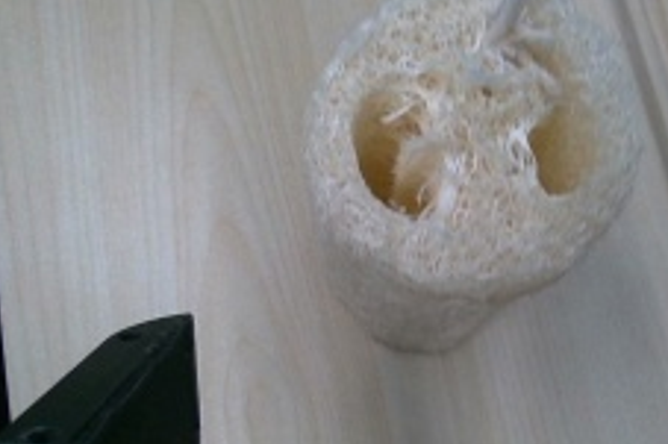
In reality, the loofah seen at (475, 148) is 6.1 cm wide.
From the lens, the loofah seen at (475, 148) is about 11.5 cm away.
